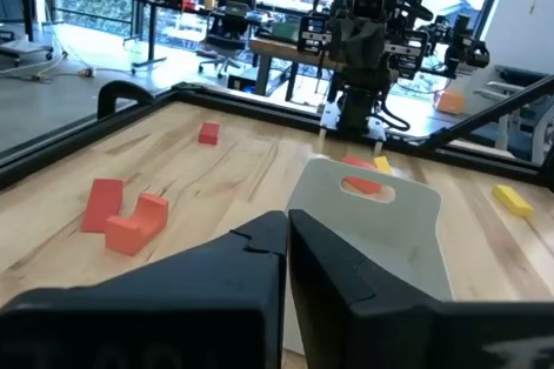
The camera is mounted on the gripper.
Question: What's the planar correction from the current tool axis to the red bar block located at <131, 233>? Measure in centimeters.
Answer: 11.7 cm left; 12.0 cm down.

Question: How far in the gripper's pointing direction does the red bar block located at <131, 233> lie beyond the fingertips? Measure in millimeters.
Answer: 198 mm.

